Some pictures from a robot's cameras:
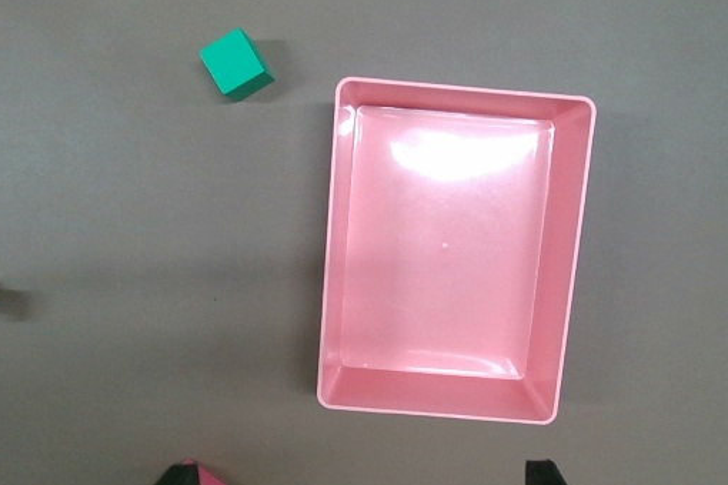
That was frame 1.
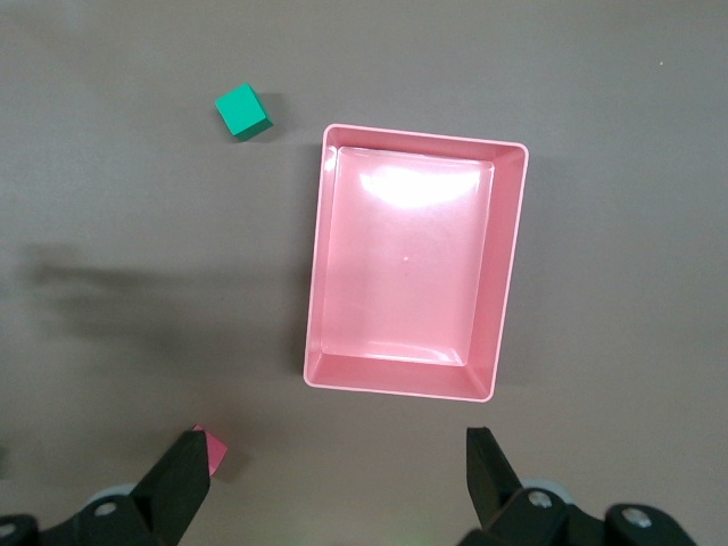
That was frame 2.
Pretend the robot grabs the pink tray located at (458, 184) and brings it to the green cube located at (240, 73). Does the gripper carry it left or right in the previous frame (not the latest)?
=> left
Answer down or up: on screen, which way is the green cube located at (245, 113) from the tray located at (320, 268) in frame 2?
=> up
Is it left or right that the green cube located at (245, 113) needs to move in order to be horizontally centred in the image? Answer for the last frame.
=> right
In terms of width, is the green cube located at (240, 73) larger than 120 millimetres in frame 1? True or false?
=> False.
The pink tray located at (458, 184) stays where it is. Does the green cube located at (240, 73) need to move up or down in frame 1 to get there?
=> down
